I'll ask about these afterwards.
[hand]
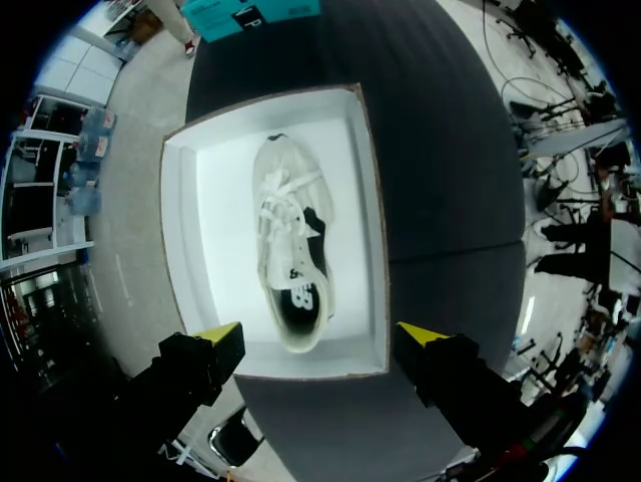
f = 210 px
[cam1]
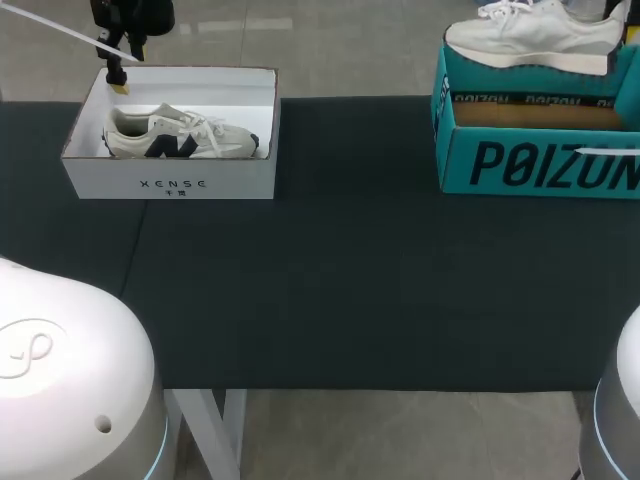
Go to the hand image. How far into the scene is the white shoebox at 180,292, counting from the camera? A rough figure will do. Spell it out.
two hundred fifty-nine millimetres
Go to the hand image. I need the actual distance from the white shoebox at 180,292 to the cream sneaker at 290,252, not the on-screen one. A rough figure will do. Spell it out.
one hundred eighty-seven millimetres
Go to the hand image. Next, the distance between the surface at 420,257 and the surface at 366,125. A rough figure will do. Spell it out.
two hundred twenty-four millimetres
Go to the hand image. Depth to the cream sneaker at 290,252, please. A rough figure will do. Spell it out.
two hundred thirty-seven millimetres
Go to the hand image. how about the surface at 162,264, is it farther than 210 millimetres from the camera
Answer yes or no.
yes
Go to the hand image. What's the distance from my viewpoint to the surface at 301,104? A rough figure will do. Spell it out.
two hundred thirty-six millimetres
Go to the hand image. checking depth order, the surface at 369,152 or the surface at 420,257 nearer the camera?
the surface at 369,152
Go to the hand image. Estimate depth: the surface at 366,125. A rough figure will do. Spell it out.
two hundred four millimetres
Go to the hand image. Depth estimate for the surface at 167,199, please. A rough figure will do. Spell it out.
two hundred forty-five millimetres
